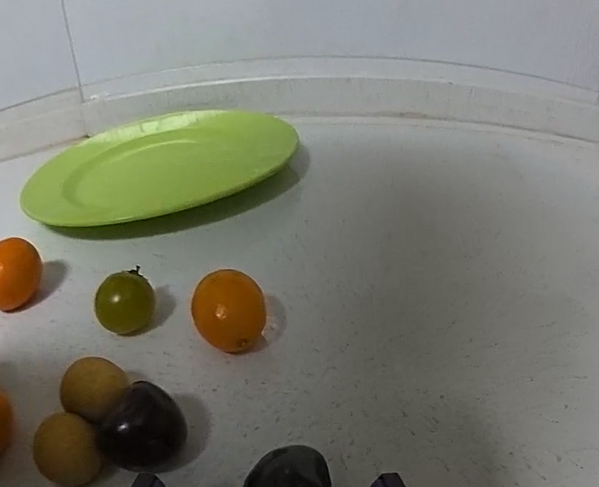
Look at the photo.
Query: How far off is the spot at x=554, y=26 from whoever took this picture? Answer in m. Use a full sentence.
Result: The spot at x=554, y=26 sits 0.409 m from the camera.
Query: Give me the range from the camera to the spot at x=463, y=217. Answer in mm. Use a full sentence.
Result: Seen from the camera, the spot at x=463, y=217 lies at a depth of 283 mm.
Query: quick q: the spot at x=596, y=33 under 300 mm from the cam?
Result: No
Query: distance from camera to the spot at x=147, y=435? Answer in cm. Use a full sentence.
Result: Looking through the camera, the spot at x=147, y=435 is about 12.8 cm away.
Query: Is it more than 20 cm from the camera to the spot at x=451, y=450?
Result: No
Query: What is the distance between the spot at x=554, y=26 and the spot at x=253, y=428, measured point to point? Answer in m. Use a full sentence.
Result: The estimated distance from the spot at x=253, y=428 to the spot at x=554, y=26 is 0.503 m.
